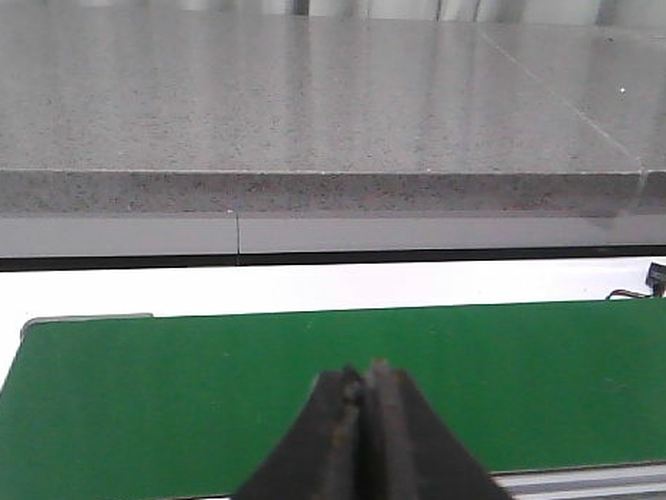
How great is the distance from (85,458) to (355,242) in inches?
14.21

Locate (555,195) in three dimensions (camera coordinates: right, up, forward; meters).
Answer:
(0.208, 0.051, 0.654)

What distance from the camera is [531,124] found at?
754 millimetres

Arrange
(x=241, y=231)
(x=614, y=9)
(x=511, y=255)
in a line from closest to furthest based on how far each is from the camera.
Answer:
(x=241, y=231), (x=511, y=255), (x=614, y=9)

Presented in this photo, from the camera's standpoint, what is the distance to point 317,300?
24.19 inches

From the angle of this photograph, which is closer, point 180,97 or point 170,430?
point 170,430

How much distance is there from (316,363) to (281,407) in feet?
0.143

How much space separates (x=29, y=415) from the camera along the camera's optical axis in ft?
1.270

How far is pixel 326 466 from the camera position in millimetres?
84

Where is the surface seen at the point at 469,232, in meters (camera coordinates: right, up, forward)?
(0.132, 0.017, 0.680)

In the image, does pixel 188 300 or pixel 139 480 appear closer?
pixel 139 480

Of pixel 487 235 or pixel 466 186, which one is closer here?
pixel 466 186

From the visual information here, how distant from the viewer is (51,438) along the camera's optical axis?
373 millimetres

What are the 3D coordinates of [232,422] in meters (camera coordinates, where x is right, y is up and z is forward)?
(-0.054, -0.094, 0.386)

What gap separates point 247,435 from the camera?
37.8cm

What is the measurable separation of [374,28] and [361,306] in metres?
0.651

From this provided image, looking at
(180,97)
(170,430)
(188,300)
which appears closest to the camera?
(170,430)

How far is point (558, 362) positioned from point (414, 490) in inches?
15.25

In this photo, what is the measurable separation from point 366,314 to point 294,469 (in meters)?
0.397

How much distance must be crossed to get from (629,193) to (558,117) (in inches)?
6.02

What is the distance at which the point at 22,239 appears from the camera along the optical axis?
63.3cm

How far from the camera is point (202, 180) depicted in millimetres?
611

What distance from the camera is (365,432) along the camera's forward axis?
0.107 meters
